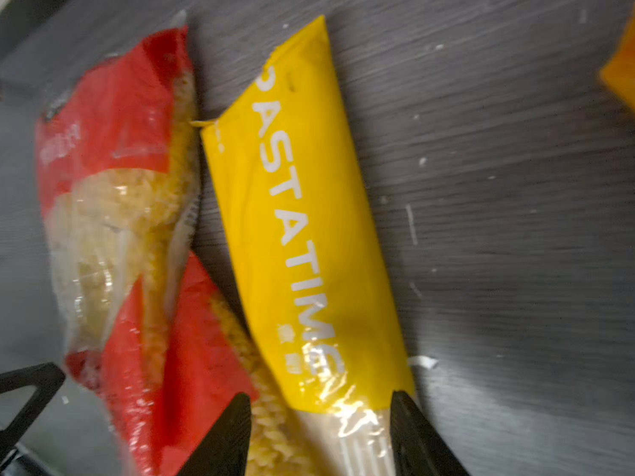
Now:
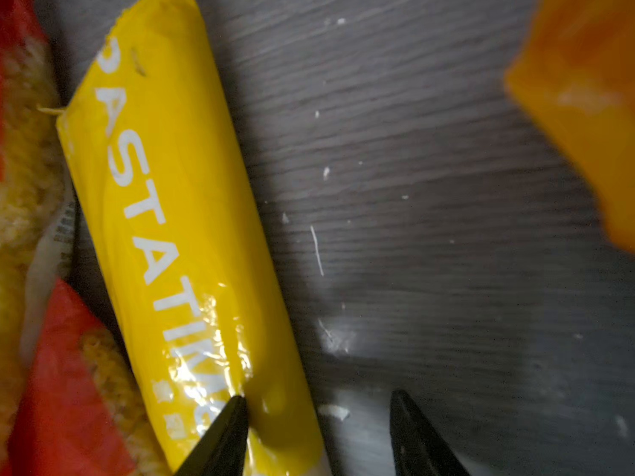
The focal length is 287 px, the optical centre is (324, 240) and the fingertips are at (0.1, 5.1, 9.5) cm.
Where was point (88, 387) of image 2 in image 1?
[218, 334]
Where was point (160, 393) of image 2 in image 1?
[283, 335]
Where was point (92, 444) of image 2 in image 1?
[225, 376]
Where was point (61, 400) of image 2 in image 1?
[200, 341]
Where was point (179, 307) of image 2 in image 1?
[304, 265]
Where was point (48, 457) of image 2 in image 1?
[192, 383]
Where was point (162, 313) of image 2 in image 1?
[291, 269]
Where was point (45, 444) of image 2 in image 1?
[190, 373]
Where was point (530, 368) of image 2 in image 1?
[606, 314]
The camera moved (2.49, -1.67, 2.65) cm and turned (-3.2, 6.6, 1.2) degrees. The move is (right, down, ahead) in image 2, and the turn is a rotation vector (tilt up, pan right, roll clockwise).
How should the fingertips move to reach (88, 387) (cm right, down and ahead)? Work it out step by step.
Same point in image 1: (218, 334)
Lens distortion: small
With the camera's turn undone = (218, 334) rotated by (3.2, -6.6, -1.2) degrees = (183, 323)
Disparity in x = 183 - 88 = 95 px
Pixels from centre = 183 - 324 = -141 px
Depth = (focal length × move right - pixels from centre × move ahead) / disparity = (287 × 2.49 - (-141) × 2.65) / 95 = (714.63 - (-373.65)) / 95 = 1088.28 / 95 = 11.5 cm
Right of the camera ≈ -9.5 cm
Down from the camera ≈ 5.5 cm
From the fingertips = (right, down, depth) - fingertips = (-9.5, 5.5, 11.5) - (0.1, 5.1, 9.5) = (-9.6, 0.4, 2.0) cm
Would the fingertips close on that exact spot? no
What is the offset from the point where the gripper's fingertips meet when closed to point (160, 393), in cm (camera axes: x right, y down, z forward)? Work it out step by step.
Same point in image 1: (283, 335)
Lens distortion: small
With the camera's turn undone = (283, 335) rotated by (3.2, -6.6, -1.2) degrees = (251, 321)
Disparity in x = 251 - 160 = 91 px
Pixels from centre = 251 - 324 = -73 px
Depth = (focal length × move right - pixels from centre × move ahead) / disparity = (287 × 2.49 - (-73) × 2.65) / 91 = (714.63 - (-193.45)) / 91 = 908.08 / 91 = 10.0 cm
Right of the camera ≈ -5.7 cm
Down from the camera ≈ 5.0 cm
From the fingertips = (right, down, depth) - fingertips = (-5.7, 5.0, 10.0) - (0.1, 5.1, 9.5) = (-5.8, -0.1, 0.5) cm
Would the fingertips close on that exact spot? no
